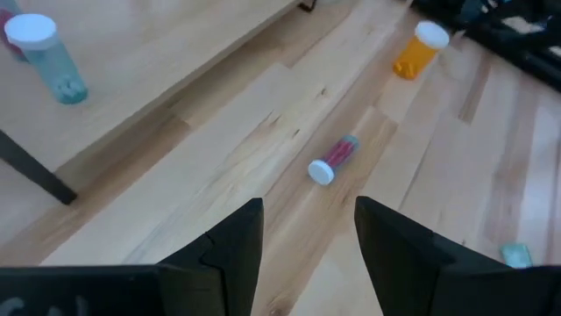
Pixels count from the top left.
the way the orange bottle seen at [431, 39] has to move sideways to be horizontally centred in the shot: left.
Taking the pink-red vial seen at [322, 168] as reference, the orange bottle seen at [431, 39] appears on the right side in the photo.
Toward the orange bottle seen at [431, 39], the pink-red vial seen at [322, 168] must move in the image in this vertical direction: up.
